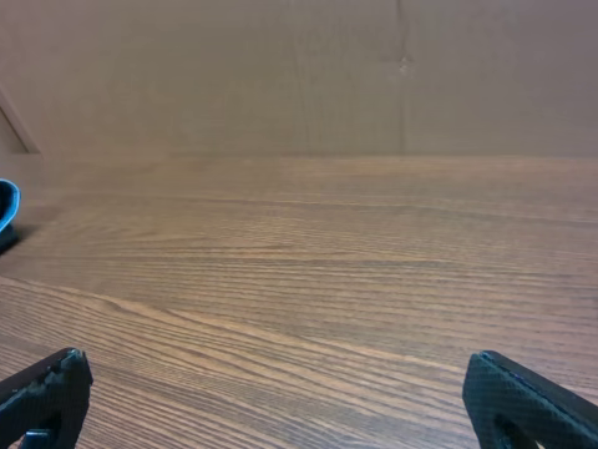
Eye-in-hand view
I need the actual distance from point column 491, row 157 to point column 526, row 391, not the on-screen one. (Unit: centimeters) approx 55.4 cm
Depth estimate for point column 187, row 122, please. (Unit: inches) Approximately 28.0 in.
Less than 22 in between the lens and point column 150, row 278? yes
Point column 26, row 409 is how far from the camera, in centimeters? I'd say 7.0 cm.
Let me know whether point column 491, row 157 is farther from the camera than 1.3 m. no
